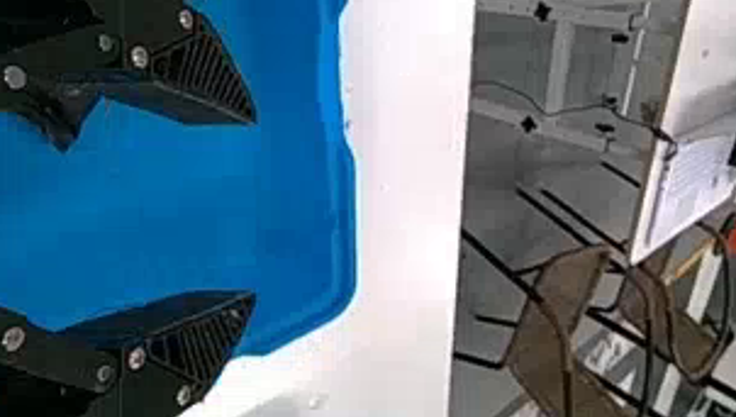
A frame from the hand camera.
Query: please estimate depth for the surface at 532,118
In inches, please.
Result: Roughly 50.3 in from the viewpoint.
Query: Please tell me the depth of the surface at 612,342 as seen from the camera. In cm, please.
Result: Approximately 333.8 cm.
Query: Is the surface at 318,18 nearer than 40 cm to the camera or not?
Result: yes
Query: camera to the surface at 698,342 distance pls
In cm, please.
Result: 196.2 cm.
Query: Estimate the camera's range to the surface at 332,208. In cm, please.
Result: Estimated at 34.4 cm.
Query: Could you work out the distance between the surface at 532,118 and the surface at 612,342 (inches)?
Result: Best guess: 104.0 in.
